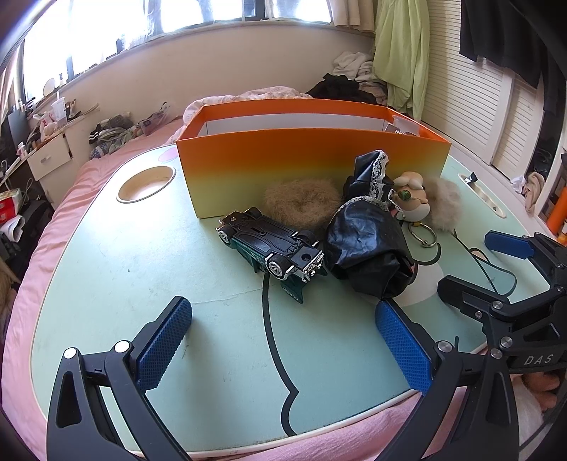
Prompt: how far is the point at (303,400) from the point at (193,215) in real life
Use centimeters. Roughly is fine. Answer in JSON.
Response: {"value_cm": 16}

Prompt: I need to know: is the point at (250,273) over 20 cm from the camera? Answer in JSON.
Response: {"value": false}

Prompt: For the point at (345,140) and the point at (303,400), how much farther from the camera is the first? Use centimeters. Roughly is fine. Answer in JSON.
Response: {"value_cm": 5}

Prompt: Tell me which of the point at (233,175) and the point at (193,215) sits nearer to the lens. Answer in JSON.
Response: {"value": "point at (233,175)"}

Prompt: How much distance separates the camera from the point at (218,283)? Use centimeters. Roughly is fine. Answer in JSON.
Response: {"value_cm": 13}

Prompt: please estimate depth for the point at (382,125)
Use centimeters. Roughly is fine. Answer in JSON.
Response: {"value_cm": 26}

